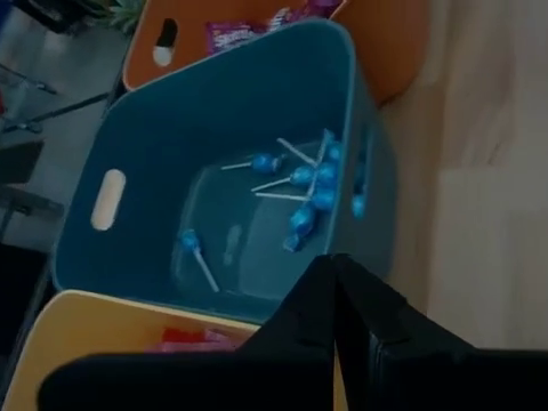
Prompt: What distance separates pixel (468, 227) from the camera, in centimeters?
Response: 24.2 centimeters

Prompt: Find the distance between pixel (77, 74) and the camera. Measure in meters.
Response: 3.346 meters

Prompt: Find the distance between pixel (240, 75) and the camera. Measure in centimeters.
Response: 29.2 centimeters

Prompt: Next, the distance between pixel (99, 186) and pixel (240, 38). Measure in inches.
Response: 9.2 inches

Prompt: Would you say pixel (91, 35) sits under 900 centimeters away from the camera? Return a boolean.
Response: true

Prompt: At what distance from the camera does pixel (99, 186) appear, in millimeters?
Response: 363 millimeters

